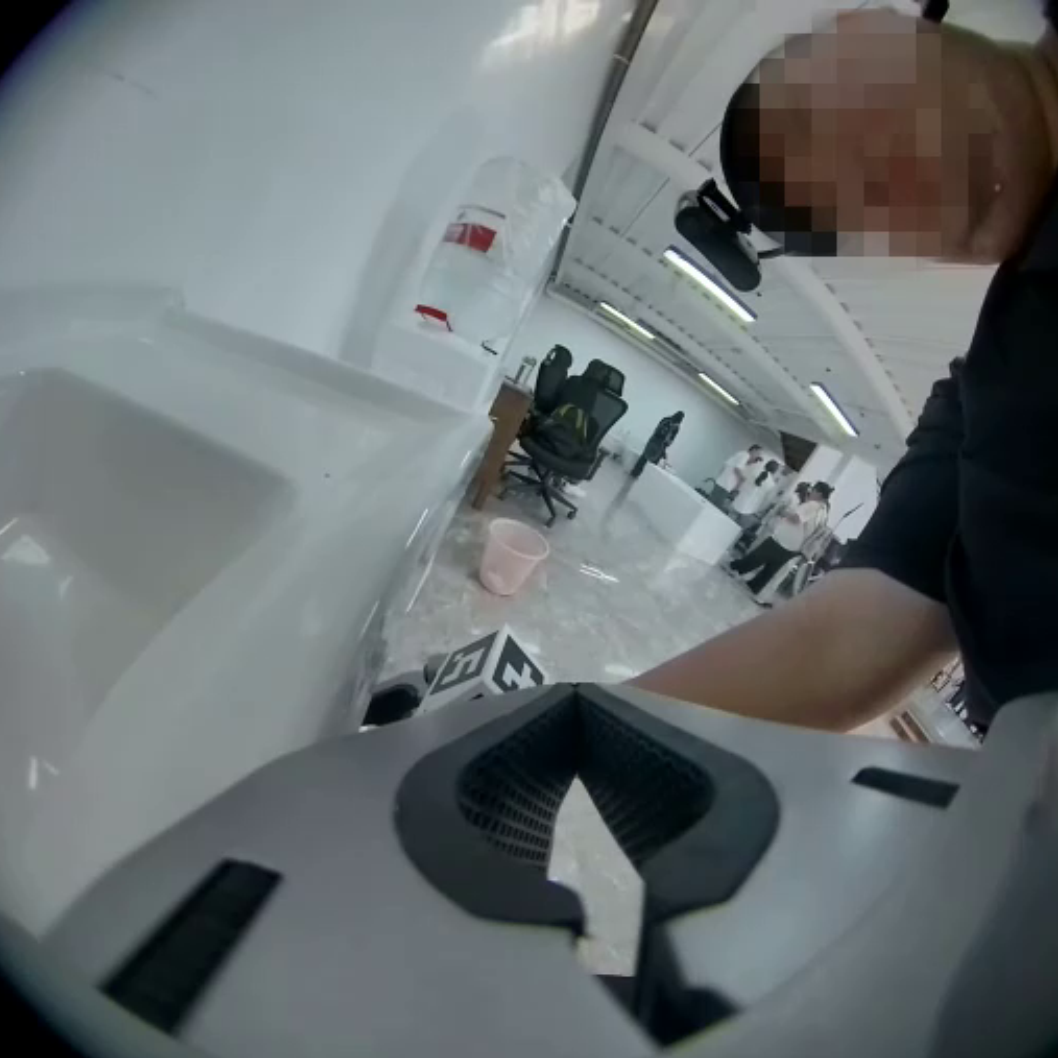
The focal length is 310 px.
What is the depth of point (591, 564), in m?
2.113
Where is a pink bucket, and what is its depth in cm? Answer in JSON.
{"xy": [512, 554], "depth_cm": 121.2}
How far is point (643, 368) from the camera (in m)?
5.283
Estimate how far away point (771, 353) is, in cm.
387.3
